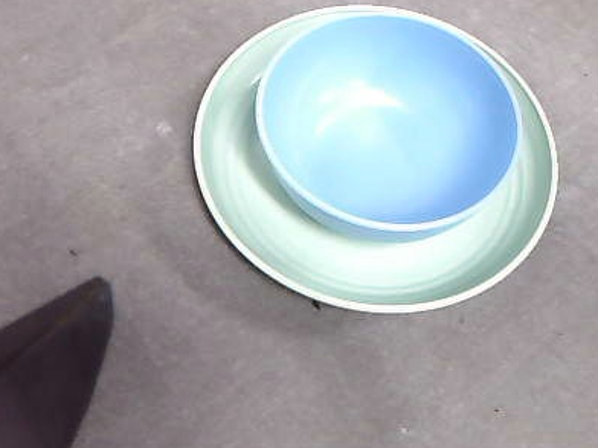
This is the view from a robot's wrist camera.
Project the fingertip-to-bowl seen at (386, 122) vector onto the approach axis: how long is it? Tell me briefly. -> Still 28.5 cm.
